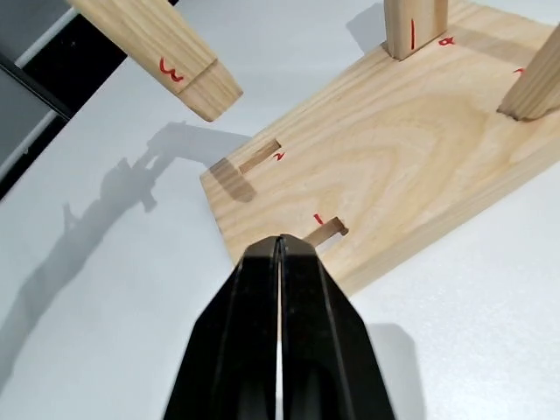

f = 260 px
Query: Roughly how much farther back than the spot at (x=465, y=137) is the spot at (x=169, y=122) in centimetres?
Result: That's about 20.5 centimetres.
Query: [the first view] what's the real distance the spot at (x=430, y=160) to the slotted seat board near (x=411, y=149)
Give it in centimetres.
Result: It comes to 1.3 centimetres.
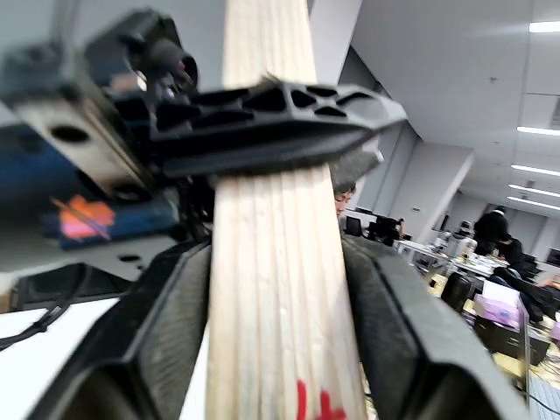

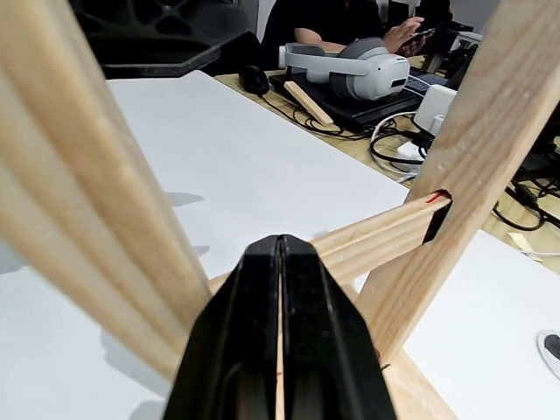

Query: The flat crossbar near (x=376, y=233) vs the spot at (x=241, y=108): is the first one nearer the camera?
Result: Yes
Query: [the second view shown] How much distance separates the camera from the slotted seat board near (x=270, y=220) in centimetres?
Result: About 8.5 centimetres.
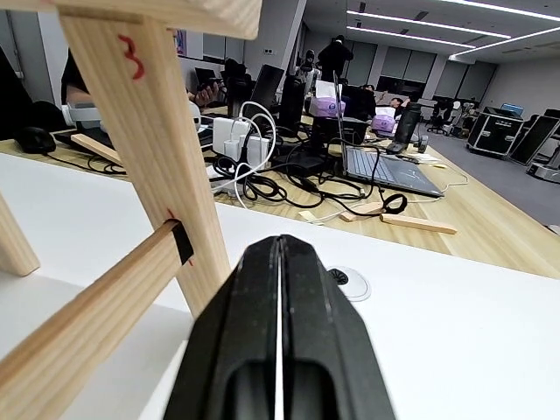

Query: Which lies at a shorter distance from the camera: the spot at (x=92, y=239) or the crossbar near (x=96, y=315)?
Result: The crossbar near (x=96, y=315), it seems.
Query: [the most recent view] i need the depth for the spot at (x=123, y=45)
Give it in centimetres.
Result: It's roughly 8.6 centimetres from the lens.
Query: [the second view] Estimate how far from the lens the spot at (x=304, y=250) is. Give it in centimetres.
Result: About 8.1 centimetres from the camera.
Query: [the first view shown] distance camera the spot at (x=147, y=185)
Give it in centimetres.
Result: About 30.1 centimetres from the camera.
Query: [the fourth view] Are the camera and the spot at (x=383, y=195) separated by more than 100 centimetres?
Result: No
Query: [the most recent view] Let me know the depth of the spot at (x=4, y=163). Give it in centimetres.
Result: 44.0 centimetres.
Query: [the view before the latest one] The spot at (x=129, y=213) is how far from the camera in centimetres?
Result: Close to 6.9 centimetres.
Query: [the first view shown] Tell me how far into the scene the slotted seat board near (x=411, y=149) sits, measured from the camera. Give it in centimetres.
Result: 15.0 centimetres or so.
